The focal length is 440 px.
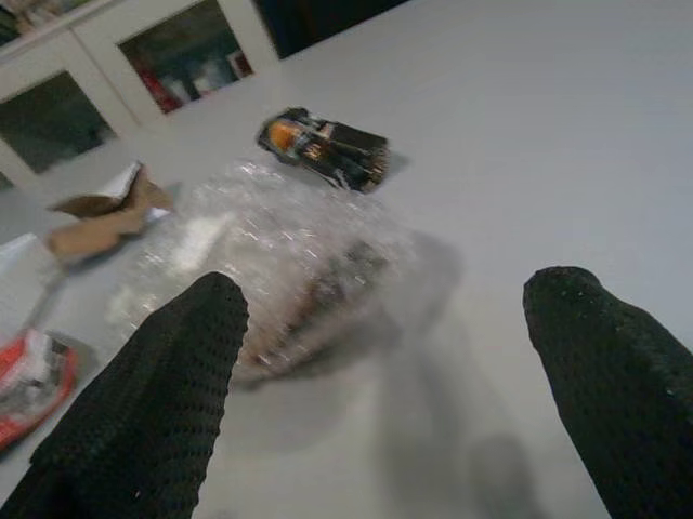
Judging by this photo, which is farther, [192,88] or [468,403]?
[192,88]

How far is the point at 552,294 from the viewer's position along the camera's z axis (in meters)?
0.088

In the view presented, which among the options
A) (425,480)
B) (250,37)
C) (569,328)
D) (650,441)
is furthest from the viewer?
(250,37)

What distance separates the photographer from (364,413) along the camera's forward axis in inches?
5.56

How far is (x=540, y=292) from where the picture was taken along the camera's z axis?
92mm

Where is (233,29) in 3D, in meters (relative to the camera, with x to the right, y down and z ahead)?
(-0.253, -0.497, 0.949)

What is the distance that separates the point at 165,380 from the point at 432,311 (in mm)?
109

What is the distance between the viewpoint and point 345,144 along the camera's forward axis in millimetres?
249

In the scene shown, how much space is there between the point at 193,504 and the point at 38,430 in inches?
7.07

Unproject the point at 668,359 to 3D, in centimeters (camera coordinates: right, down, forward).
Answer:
(4.5, 1.4, 6.3)

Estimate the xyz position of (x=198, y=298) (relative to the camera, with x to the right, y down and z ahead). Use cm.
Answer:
(-2.9, 0.7, 8.4)

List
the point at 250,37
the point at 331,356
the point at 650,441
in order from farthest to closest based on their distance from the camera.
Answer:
the point at 250,37
the point at 331,356
the point at 650,441

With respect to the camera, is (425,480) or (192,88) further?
(192,88)

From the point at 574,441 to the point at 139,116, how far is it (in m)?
1.151

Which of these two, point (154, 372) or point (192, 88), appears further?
point (192, 88)

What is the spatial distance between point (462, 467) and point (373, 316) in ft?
0.211

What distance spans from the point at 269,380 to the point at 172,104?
1.070m

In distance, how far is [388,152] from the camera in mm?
255

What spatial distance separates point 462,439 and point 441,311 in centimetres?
4.7

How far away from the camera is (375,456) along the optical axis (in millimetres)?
129

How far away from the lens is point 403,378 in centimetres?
14.5

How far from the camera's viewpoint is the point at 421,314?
0.527 feet

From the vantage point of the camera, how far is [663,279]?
0.135m
